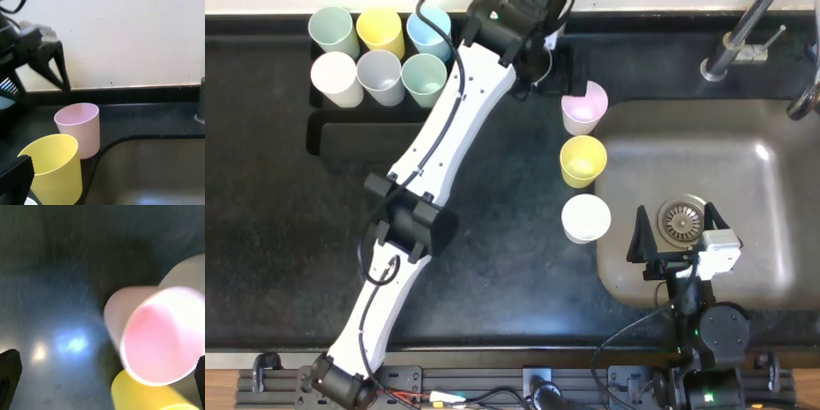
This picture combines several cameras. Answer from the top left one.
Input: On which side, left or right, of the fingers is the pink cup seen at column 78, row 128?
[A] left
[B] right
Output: [A] left
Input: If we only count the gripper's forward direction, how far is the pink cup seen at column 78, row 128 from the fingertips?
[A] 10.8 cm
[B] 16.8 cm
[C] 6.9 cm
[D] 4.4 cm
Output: [B] 16.8 cm
